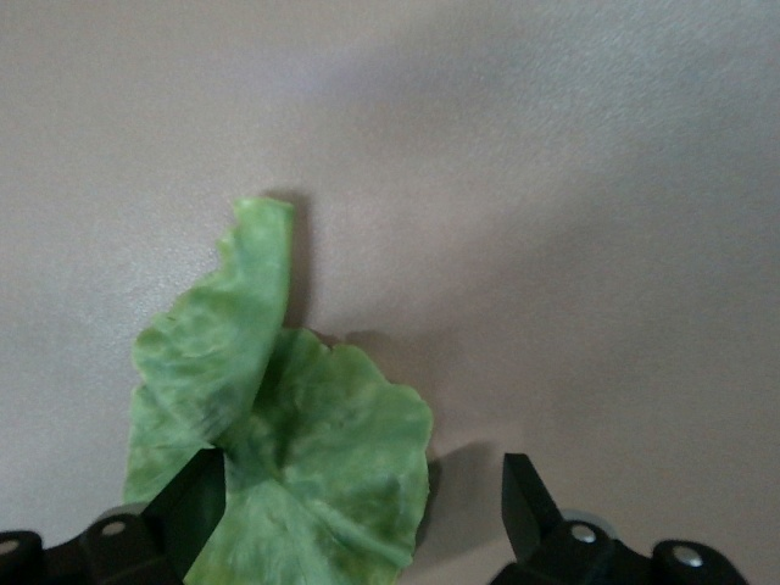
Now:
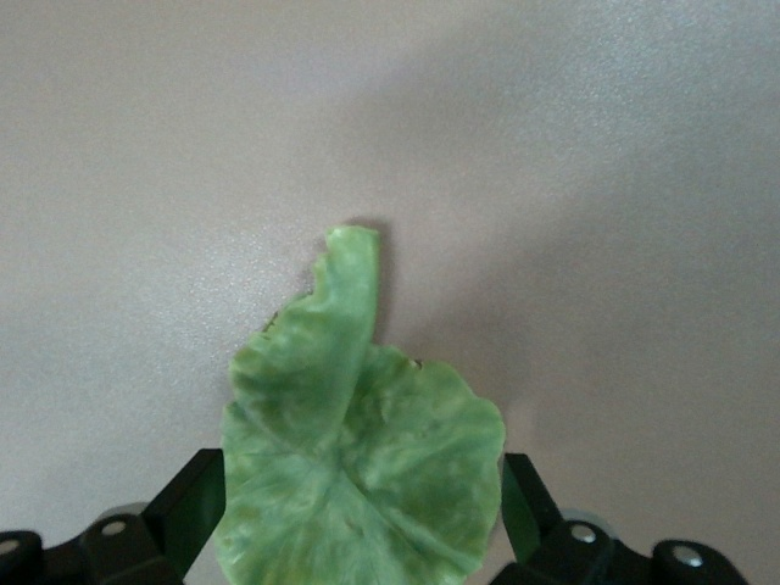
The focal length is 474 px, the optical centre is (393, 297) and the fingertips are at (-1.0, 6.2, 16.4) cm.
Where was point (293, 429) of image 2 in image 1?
[200, 418]
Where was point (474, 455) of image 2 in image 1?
[399, 444]
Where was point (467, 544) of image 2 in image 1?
[396, 538]
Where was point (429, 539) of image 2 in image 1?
[357, 533]
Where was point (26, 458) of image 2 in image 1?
out of view
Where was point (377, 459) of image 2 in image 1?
[295, 450]
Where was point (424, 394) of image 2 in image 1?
[337, 380]
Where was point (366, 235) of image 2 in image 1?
[277, 208]
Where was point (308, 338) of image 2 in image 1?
[214, 320]
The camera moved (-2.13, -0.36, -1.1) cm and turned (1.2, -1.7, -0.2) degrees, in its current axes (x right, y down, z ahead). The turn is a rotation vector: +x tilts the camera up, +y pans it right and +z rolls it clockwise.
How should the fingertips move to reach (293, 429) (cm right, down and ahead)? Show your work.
Same point in image 1: (200, 418)
Lens distortion: small
With the camera's turn undone = (200, 418) rotated by (-1.2, 1.7, 0.2) degrees = (215, 427)
Parallax in x = 215 - 293 = -78 px
Pixels from centre = 215 - 393 = -178 px
Depth = (focal length × move right - pixels from centre × move ahead) / parallax = (474 × (-2.13) - (-178) × (-1.1)) / (-78) = (-1009.62 - 195.8) / (-78) = -1205.42 / (-78) = 15.5 cm
Right of the camera = (x - centre x) × depth / focal length = (293 - 393) × 15.5 / 474 = -3.3 cm
Down from the camera = (y - centre y) × depth / focal length = (429 - 297) × 15.5 / 474 = 4.3 cm
Offset = (right, down, depth) - fingertips = (-3.3, 4.3, 15.5) - (-1.0, 6.2, 16.4) = (-2.3, -1.9, -0.9) cm
Between the fingers? no
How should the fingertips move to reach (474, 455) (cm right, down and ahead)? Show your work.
Same point in image 1: (399, 444)
Lens distortion: small
With the camera's turn undone = (399, 444) rotated by (-1.2, 1.7, 0.2) degrees = (413, 455)
Parallax in x = 413 - 474 = -61 px
Pixels from centre = 413 - 393 = 20 px
Depth = (focal length × move right - pixels from centre × move ahead) / parallax = (474 × (-2.13) - 20 × (-1.1)) / (-61) = (-1009.62 - (-22)) / (-61) = -987.62 / (-61) = 16.2 cm
Right of the camera = (x - centre x) × depth / focal length = (474 - 393) × 16.2 / 474 = 2.8 cm
Down from the camera = (y - centre y) × depth / focal length = (455 - 297) × 16.2 / 474 = 5.4 cm
Offset = (right, down, depth) - fingertips = (2.8, 5.4, 16.2) - (-1.0, 6.2, 16.4) = (3.8, -0.8, -0.2) cm
Between the fingers? maybe
